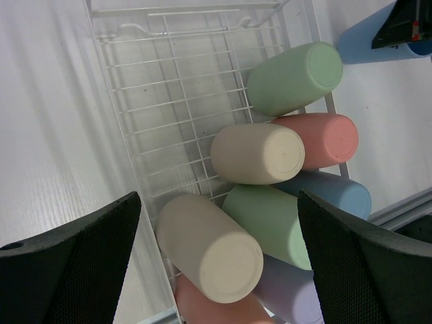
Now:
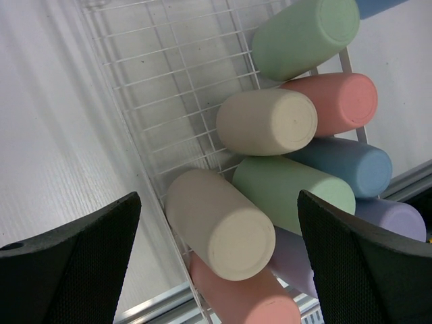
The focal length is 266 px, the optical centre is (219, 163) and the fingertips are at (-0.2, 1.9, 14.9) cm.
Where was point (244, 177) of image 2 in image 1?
[234, 204]
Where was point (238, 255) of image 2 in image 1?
[228, 277]
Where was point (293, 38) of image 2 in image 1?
[284, 80]
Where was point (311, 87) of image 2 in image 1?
[299, 124]
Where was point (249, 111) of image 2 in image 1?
[243, 142]
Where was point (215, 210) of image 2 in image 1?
[208, 233]
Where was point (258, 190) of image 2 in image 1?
[247, 216]
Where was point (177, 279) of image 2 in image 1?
[161, 304]
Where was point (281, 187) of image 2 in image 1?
[269, 215]
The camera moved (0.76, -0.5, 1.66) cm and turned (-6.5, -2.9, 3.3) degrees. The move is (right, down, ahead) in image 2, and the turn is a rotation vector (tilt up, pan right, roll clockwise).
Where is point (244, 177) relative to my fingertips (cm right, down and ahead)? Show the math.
Same point in image 1: (234, 204)
Lens distortion: small
Corrected for the turn = (234, 204) rotated by (6.5, 2.9, -3.3) degrees = (249, 172)
Disparity in x = 249 − 244 = 5 px, too small to triangulate
Estimated depth ≈ 31.0 cm
Right of the camera = (x − centre x) × depth / focal length = (244 − 219) × 31.0 / 266 = 2.9 cm
Down from the camera = (y − centre y) × depth / focal length = (177 − 163) × 31.0 / 266 = 1.6 cm
Offset = (right, down, depth) − fingertips = (2.9, 1.6, 31.0) − (-0.2, 1.9, 14.9) = (3.1, -0.3, 16.1) cm
Would the fingertips close on that exact spot? no
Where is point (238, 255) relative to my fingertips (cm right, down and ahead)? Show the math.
Same point in image 1: (228, 277)
Lens distortion: small
Corrected for the turn = (228, 277) rotated by (6.5, 2.9, -3.3) degrees = (246, 242)
Disparity in y = 242 − 255 = -13 px
Pixels from centre = 242 − 163 = 79 px
Depth = (focal length × move down − pixels from centre × move ahead) / disparity = (266 × (-0.5) − 79 × 1.66) / (-13) = (-133 − 131.14) / (-13) = -264.14 / (-13) = 20.3 cm
Right of the camera = (x − centre x) × depth / focal length = (238 − 219) × 20.3 / 266 = 1.4 cm
Down from the camera = (y − centre y) × depth / focal length = (255 − 163) × 20.3 / 266 = 7.0 cm
Offset = (right, down, depth) − fingertips = (1.4, 7.0, 20.3) − (-0.2, 1.9, 14.9) = (1.6, 5.1, 5.4) cm
Would the fingertips close on that exact spot? no
